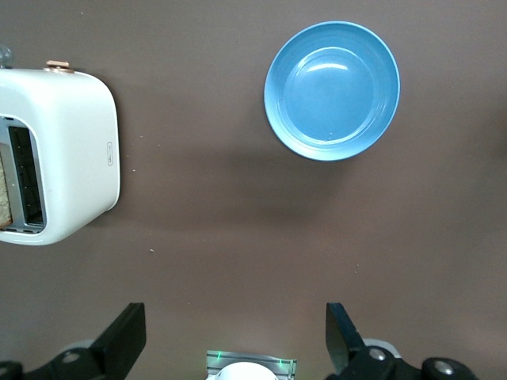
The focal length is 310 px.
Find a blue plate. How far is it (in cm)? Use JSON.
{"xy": [331, 90], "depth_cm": 47.0}
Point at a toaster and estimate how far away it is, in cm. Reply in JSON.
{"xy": [59, 124], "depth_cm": 36.6}
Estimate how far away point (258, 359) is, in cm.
66.4
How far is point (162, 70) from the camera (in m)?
0.480
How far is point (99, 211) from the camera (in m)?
0.491
